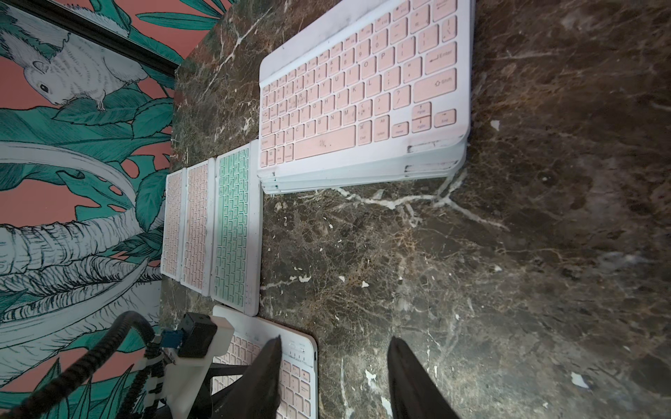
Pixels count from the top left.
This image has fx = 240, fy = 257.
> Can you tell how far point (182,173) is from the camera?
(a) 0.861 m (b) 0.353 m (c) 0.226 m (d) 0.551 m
(d)
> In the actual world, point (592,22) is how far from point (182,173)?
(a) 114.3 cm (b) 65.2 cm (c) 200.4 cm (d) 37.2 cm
(b)
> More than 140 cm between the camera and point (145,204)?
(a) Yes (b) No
(b)
